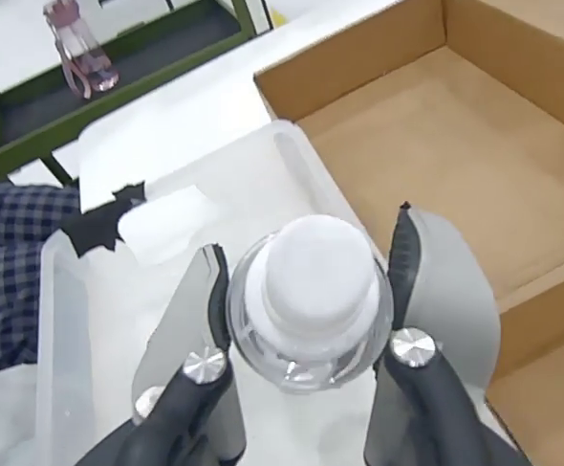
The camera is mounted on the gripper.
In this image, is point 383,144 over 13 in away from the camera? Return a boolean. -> true
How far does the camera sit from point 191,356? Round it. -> about 0.09 m
